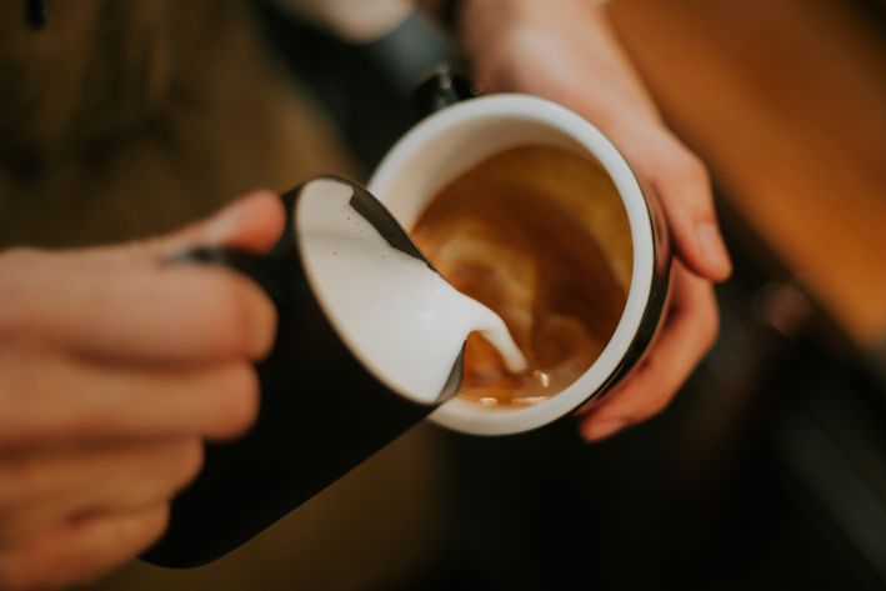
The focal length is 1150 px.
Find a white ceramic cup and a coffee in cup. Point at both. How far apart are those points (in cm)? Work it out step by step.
White ceramic cup: at (489, 139), depth: about 31.7 cm
Coffee in cup: at (531, 264), depth: about 34.7 cm
Gap across the image: about 3.6 cm
Depth gap = 34.7 - 31.7 = 3.0 cm
Distance = sqrt(gap across the image^2 + depth gap^2) = sqrt(3.6^2 + 3.0^2) = 4.7 cm
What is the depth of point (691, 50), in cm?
45.6
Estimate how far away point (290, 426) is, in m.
0.23
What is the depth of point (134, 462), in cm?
22.2
